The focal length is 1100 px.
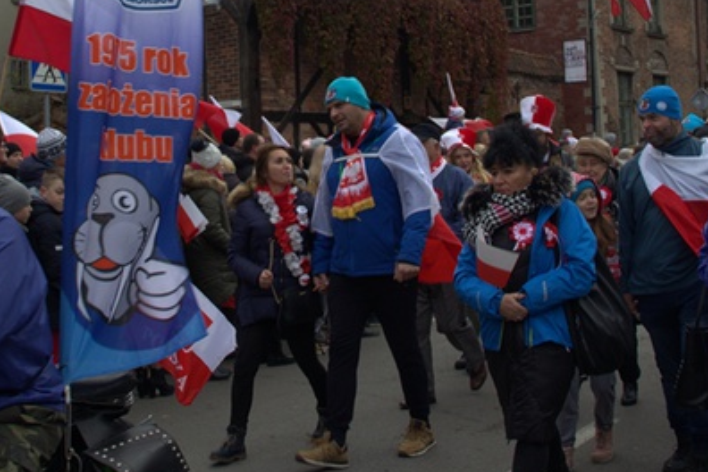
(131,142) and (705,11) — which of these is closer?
(131,142)

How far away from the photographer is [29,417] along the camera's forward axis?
11.3 feet

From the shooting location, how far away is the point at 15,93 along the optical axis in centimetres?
3862

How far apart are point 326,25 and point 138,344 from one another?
1768 centimetres

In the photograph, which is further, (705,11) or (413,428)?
(705,11)

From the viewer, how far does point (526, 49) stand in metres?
32.8

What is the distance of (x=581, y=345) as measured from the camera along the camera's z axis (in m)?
4.87

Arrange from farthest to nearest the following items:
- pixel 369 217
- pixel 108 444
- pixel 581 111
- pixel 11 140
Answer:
1. pixel 581 111
2. pixel 11 140
3. pixel 369 217
4. pixel 108 444

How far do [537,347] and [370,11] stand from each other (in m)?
17.5

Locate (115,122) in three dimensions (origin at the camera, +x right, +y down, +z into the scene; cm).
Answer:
(-84, -40, 383)

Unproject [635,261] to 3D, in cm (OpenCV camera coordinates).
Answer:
(153, 14, 612)

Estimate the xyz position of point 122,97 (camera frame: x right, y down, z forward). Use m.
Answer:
(-0.82, -0.49, 3.83)

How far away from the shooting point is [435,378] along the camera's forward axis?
8723 mm

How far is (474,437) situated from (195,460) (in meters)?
1.71

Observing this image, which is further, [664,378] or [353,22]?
[353,22]

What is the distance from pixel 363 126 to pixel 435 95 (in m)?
17.8

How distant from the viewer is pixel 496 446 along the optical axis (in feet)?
21.9

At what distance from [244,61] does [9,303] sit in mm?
17381

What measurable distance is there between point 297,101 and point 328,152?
14.9 m

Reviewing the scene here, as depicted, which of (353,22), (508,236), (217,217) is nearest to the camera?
(508,236)

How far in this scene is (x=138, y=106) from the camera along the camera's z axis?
12.7 ft

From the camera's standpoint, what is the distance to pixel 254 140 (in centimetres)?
1161

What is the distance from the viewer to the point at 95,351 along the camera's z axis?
3.80 meters
